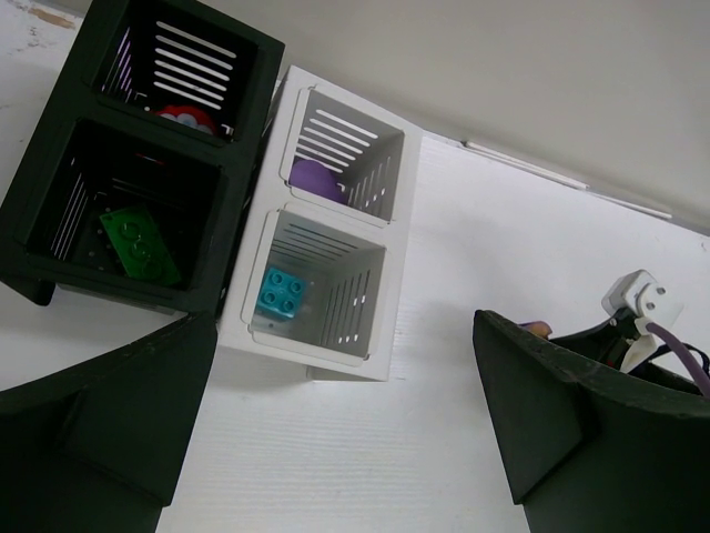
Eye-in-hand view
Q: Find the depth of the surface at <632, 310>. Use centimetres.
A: 33.3 cm.
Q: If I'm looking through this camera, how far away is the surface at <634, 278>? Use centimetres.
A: The camera is 34.1 cm from the surface at <634, 278>.
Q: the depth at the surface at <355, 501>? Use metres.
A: Close to 0.374 m.
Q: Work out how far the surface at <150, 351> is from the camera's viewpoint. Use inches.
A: The camera is 4.2 in from the surface at <150, 351>.
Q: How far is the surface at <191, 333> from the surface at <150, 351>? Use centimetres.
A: I get 2.6 cm.
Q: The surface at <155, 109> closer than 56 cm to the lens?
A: yes
